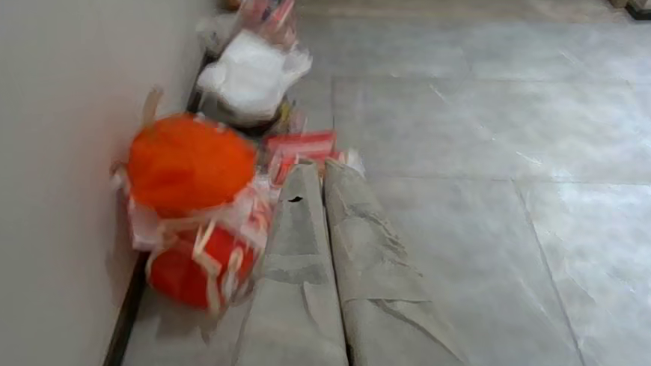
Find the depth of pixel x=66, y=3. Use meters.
0.596 m from the camera.
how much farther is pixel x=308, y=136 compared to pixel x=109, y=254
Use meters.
by 0.357 m
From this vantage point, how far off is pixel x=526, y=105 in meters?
It's roughly 1.355 m from the lens.
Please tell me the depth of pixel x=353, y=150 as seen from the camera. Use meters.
About 1.105 m.
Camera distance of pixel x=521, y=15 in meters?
Maybe 1.738 m.
